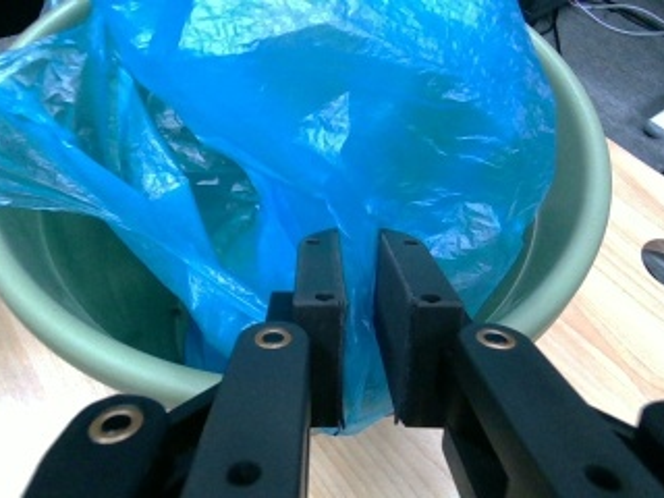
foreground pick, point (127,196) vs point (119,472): point (119,472)
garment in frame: N
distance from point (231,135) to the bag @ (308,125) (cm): 2.2
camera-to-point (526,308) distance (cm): 11.4
